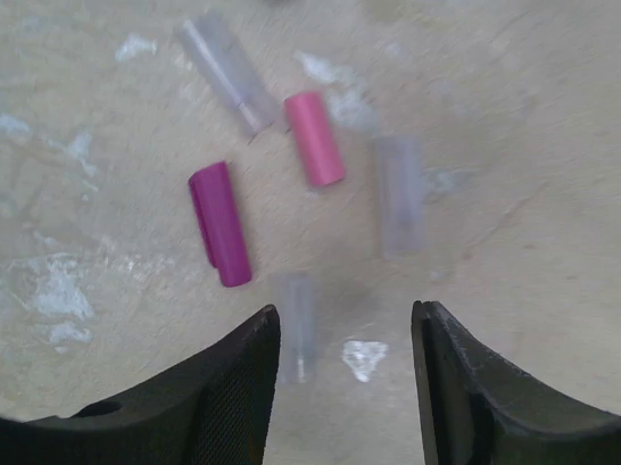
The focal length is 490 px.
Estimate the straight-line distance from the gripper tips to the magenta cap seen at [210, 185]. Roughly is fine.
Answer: Approximately 6 cm.
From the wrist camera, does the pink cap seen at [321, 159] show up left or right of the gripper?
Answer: Left.
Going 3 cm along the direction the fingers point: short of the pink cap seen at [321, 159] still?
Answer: Yes.
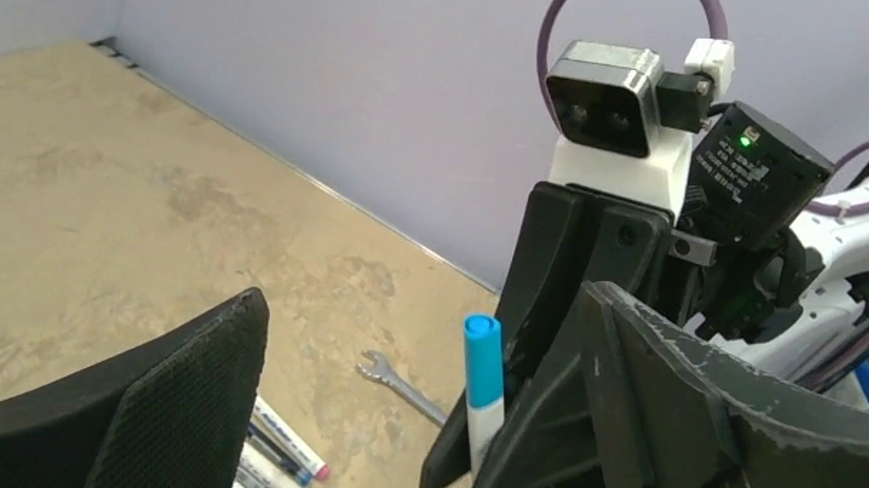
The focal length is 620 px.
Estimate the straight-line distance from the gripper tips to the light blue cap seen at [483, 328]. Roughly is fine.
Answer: Approximately 5 cm.
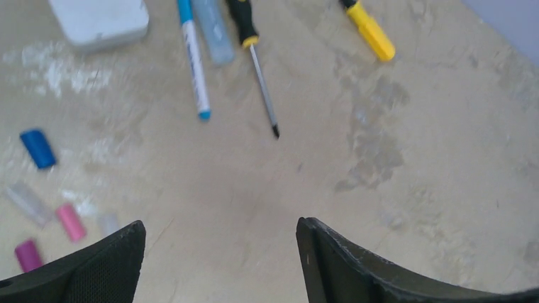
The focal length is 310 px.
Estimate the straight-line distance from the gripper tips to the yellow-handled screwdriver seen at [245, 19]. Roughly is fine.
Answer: Approximately 23 cm.
